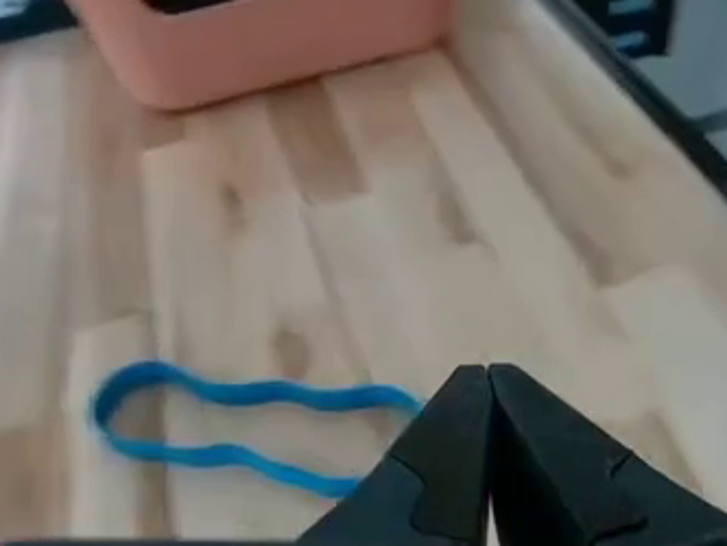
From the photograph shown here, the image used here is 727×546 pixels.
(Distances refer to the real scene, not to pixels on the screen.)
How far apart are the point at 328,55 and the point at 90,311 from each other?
0.777 ft

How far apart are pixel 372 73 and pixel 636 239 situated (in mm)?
235

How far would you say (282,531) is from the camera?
11.53 inches

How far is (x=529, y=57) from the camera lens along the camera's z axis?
1.627 feet

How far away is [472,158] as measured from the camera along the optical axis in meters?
0.431

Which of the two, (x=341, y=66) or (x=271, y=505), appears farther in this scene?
(x=341, y=66)

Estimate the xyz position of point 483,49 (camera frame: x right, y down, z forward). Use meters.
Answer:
(0.088, -0.163, 0.511)

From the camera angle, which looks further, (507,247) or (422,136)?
(422,136)

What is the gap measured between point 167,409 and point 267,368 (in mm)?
50

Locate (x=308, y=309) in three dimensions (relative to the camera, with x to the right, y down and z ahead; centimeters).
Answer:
(-2.7, 1.9, 37.1)

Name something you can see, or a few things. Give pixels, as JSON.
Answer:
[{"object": "rubber band", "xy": [249, 424]}]

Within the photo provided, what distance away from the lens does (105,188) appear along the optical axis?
46.3 cm

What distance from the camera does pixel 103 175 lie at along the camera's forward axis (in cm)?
47.5

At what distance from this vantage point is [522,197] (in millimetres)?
402

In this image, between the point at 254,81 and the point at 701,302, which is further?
the point at 254,81

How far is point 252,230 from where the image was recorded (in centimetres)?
41.7

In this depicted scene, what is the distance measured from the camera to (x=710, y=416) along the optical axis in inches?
11.58
